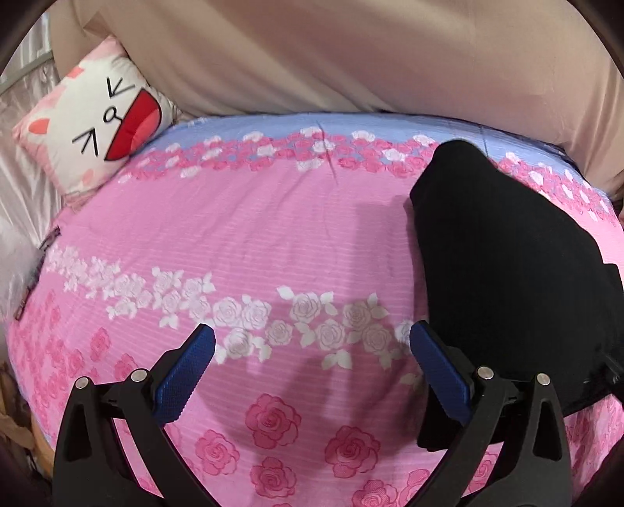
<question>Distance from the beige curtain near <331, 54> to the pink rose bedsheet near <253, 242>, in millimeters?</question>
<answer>Straight line: 338 mm.</answer>
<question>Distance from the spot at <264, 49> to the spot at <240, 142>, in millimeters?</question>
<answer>Straight line: 192 mm.</answer>
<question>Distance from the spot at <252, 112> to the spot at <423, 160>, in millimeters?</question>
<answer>Straight line: 384 mm.</answer>
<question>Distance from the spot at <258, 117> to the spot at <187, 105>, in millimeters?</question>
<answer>Straight line: 206 mm.</answer>
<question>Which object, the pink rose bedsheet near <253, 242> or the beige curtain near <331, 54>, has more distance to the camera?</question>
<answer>Farther: the beige curtain</answer>
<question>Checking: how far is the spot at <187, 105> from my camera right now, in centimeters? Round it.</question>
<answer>That's 47 cm.</answer>
